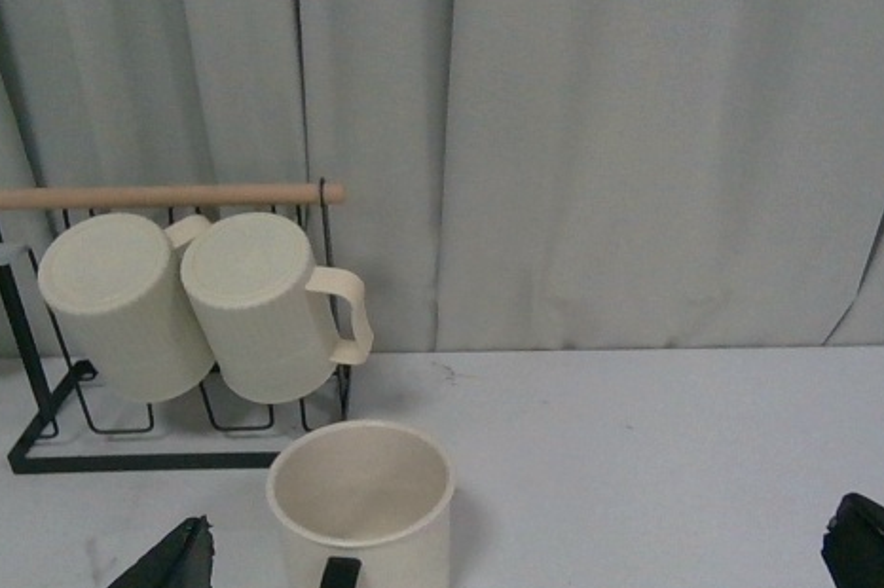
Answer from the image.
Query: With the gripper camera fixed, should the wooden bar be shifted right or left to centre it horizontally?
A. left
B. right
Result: B
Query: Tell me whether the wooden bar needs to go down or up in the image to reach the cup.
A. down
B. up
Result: A
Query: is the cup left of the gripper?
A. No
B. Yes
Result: B
